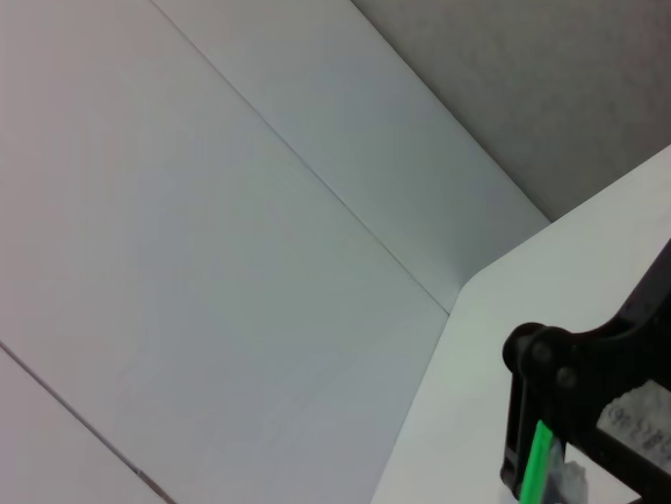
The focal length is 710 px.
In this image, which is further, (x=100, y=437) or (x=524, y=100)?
(x=524, y=100)

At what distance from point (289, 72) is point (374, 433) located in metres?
0.265

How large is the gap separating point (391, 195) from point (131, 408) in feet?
0.864

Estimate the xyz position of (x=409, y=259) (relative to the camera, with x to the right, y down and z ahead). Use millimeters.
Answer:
(54, 6, 518)

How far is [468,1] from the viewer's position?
550mm

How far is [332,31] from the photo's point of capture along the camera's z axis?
0.568 metres

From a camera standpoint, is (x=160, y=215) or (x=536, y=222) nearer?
(x=160, y=215)

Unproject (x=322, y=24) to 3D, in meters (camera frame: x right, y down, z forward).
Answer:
(-0.011, -0.180, 0.565)

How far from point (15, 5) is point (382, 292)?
0.284 meters

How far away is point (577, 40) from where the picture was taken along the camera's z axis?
0.528 meters

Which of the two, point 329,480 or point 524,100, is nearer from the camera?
point 329,480

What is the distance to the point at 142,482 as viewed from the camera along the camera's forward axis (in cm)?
33.3

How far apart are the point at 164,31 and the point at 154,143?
0.090 meters

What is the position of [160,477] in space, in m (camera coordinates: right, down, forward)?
(-0.084, 0.109, 0.340)

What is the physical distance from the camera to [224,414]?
375 mm

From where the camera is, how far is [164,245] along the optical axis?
39.8 cm

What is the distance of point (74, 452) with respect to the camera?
12.66 inches

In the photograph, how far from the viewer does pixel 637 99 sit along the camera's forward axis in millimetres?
534

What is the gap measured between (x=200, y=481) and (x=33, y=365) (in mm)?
98

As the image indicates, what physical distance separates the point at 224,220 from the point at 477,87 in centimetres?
27.1

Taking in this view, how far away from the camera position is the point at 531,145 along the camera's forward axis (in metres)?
0.601
